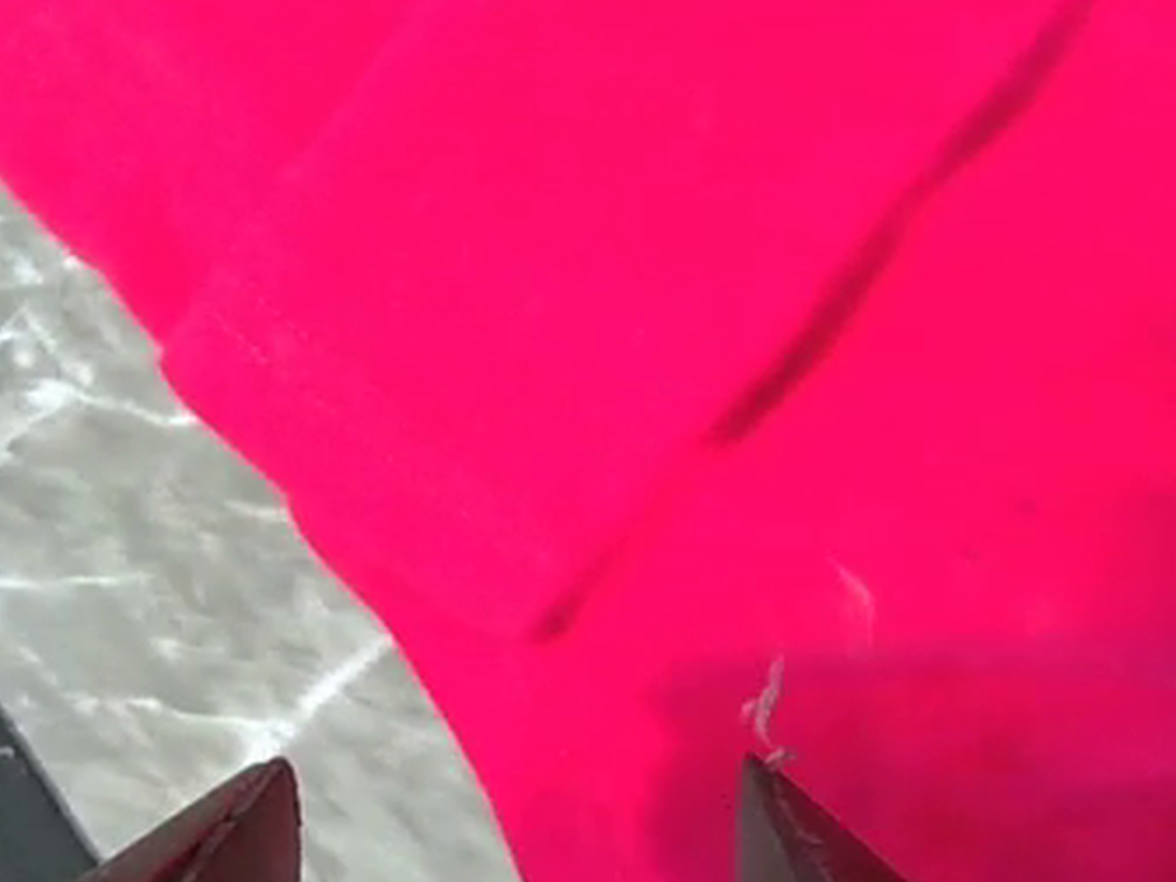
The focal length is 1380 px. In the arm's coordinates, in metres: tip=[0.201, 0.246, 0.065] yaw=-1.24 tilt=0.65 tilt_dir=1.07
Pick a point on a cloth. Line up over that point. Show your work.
Cloth: at (964, 302)
Where the gripper would land: (686, 632)
Gap right in the picture ~ 0.033 m
Gap up in the picture ~ 0.048 m
Picture right, in the arm's axes = (cos(yaw), sin(yaw)) = (cos(-1.24), sin(-1.24)) = (0.325, -0.946)
Picture up, in the arm's axes = (-sin(yaw), cos(yaw)) = (0.946, 0.325)
Move = gap right * picture right + gap up * picture up = 0.033 * (0.325, -0.946) + 0.048 * (0.946, 0.325) = (0.056, -0.016) m
Target = tip + move = (0.201, 0.246) + (0.056, -0.016) = (0.257, 0.230) m
Length of the move = sqrt(0.056**2 + (-0.016)**2) = 0.058 m
Lined up to begin with (within 0.02 m)? 0.058 >= 0.02, so no
